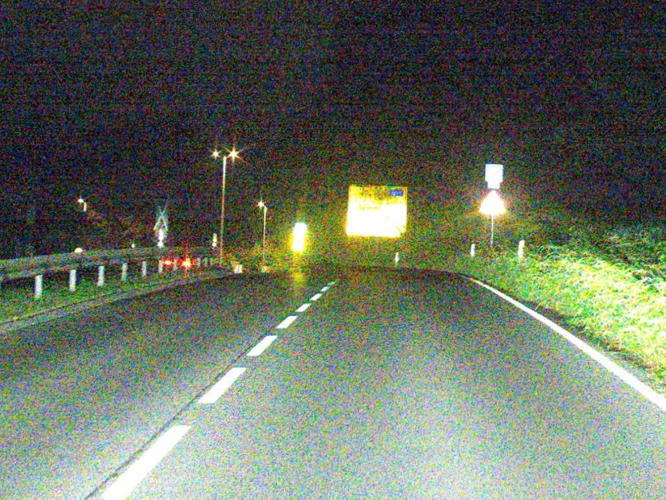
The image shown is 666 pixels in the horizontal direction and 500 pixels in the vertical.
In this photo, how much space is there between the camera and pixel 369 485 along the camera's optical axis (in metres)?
12.6

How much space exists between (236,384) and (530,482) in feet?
24.3

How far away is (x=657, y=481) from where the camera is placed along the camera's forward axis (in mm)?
12849

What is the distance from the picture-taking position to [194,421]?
16.4m

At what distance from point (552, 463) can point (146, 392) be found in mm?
6169

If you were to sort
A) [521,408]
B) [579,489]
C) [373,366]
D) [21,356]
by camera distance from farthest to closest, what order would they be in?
[21,356] > [373,366] > [521,408] > [579,489]

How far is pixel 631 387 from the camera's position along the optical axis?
19555mm

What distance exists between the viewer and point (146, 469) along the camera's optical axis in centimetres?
1341

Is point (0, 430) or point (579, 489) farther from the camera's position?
point (0, 430)

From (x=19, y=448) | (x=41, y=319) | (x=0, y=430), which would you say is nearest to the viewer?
(x=19, y=448)

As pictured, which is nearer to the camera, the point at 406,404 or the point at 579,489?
the point at 579,489

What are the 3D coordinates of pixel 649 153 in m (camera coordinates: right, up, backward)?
(4.64, 1.41, -33.21)

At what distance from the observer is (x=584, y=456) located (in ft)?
46.5

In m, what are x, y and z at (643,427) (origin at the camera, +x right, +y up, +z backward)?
(2.20, -1.25, -16.08)

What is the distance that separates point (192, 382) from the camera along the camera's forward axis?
20.1 metres

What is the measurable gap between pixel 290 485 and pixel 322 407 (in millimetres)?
5049

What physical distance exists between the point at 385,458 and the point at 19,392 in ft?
20.5

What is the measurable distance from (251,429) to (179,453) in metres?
1.58

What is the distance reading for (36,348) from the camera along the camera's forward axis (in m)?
25.8

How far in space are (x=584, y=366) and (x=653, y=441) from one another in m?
6.94

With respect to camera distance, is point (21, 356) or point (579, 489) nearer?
point (579, 489)

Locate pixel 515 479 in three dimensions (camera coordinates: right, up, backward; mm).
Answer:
(1047, -1308, -13062)

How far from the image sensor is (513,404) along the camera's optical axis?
1798 cm
